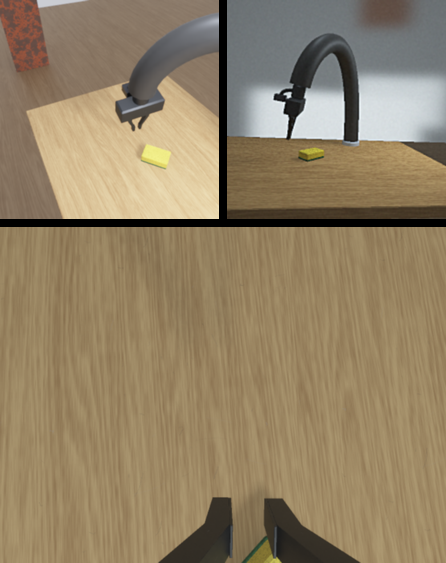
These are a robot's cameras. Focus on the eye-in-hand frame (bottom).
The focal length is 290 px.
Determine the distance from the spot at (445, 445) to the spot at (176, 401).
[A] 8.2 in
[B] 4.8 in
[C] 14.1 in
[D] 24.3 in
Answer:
[A]
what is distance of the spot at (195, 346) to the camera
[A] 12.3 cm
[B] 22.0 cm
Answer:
[B]
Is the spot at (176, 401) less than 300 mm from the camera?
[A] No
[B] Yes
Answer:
[B]
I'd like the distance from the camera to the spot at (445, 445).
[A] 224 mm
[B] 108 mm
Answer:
[A]
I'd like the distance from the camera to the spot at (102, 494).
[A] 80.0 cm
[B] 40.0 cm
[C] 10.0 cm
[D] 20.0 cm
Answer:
[D]
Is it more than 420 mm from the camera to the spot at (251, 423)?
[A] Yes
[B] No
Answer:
[B]
